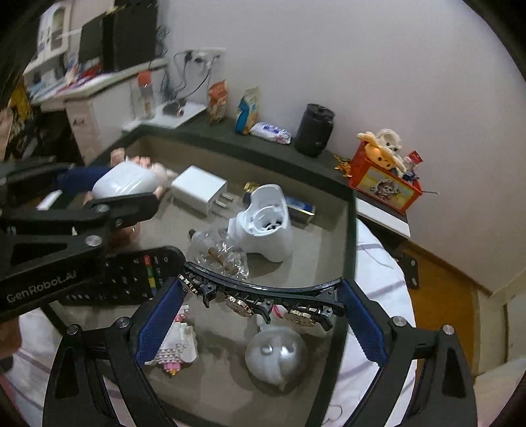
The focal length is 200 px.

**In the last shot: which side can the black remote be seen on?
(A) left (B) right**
A

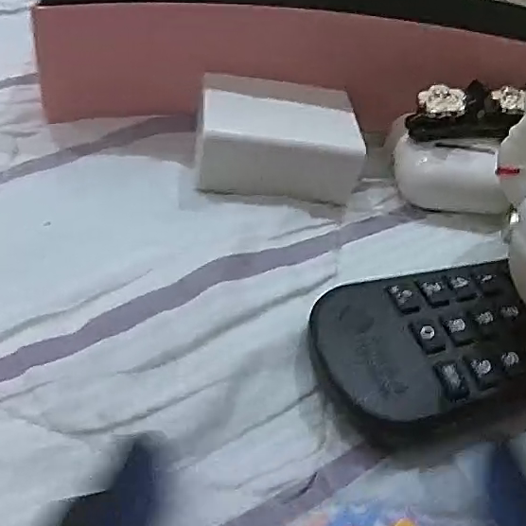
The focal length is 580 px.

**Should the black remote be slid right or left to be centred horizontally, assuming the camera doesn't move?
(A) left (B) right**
A

